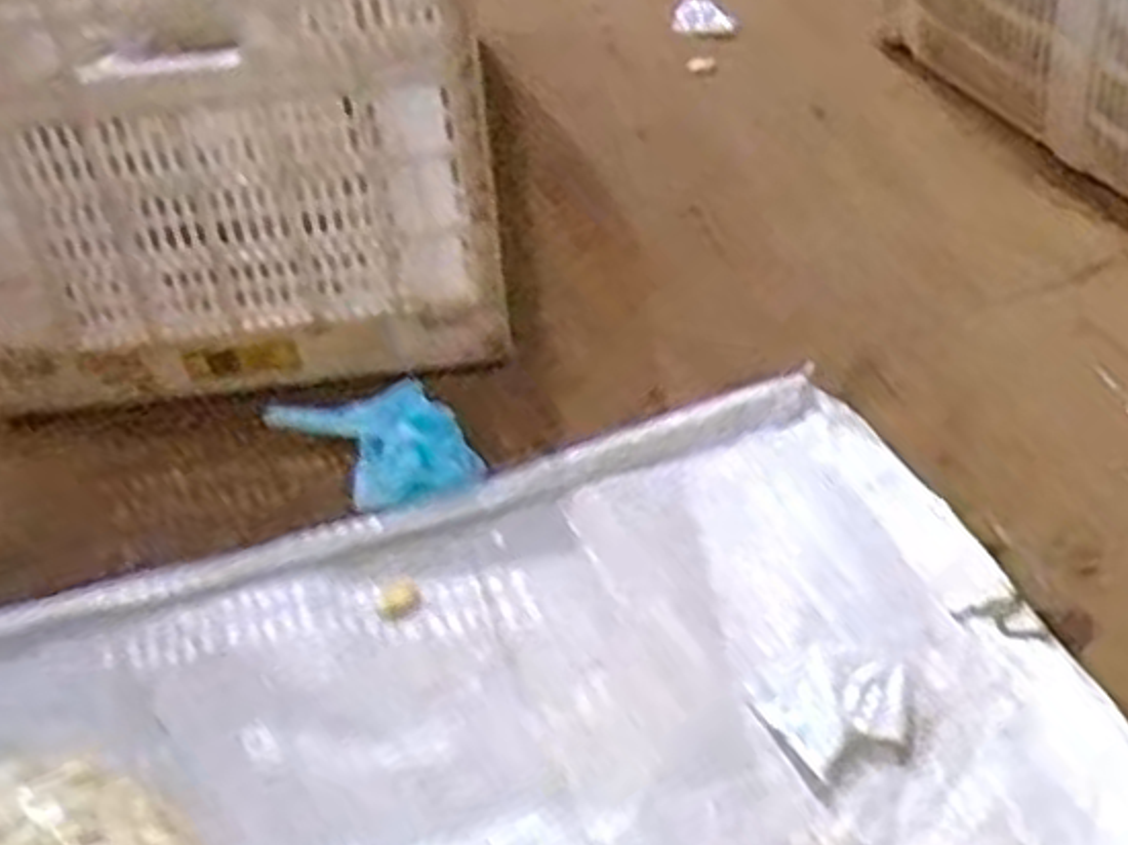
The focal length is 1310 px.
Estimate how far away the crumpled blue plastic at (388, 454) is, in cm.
82.1
